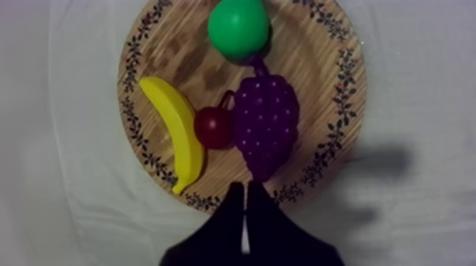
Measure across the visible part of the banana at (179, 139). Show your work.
Actual span ≈ 13.5 cm
Edge pixels: (161, 79), (193, 182)
Apparent span = √((193 - 161)² + (182 - 79)²) = 108 px
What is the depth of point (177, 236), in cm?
39.3
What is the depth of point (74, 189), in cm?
46.7
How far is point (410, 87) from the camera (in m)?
0.256
